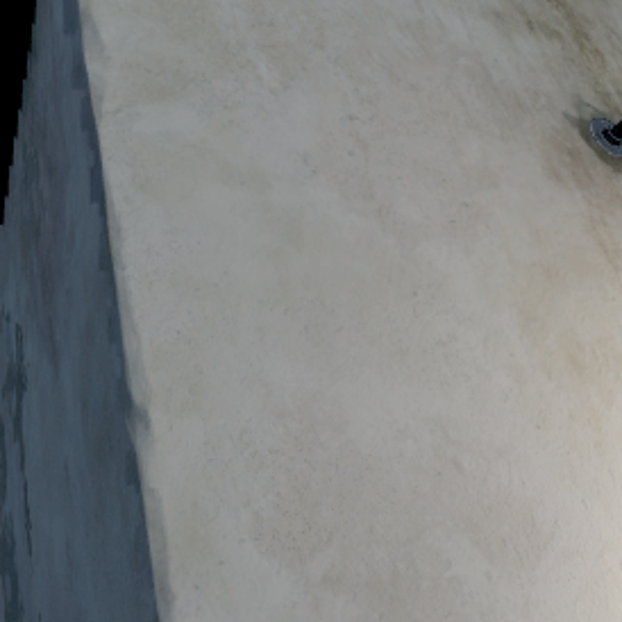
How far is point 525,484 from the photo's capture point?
111cm

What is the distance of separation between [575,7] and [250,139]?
1.20 metres

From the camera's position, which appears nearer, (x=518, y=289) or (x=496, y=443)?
(x=496, y=443)

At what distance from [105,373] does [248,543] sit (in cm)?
33

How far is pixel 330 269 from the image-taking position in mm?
1140

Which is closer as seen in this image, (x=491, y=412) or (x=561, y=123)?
(x=491, y=412)

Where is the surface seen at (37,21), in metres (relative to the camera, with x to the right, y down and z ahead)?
(-0.64, -0.68, 1.63)

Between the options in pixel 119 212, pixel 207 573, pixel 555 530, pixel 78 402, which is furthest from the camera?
pixel 78 402

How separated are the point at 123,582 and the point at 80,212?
591 millimetres

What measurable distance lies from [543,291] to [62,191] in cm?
91

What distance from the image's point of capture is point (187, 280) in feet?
3.33

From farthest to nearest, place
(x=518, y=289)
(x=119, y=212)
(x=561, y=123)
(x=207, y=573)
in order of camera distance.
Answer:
(x=561, y=123)
(x=518, y=289)
(x=119, y=212)
(x=207, y=573)

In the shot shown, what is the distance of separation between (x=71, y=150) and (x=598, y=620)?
3.63 ft

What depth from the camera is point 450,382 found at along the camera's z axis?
1138 millimetres

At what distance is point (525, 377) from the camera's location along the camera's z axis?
3.97 ft

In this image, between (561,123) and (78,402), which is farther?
(561,123)

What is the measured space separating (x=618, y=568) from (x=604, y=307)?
483mm

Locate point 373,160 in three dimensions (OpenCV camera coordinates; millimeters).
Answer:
(107, -274, 1308)

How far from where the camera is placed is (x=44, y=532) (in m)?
1.54

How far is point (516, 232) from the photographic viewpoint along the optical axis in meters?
1.38

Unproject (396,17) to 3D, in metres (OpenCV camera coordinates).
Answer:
(0.18, -0.64, 1.56)

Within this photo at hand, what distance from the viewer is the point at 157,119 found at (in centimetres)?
113

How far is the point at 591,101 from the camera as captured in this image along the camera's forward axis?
174 cm
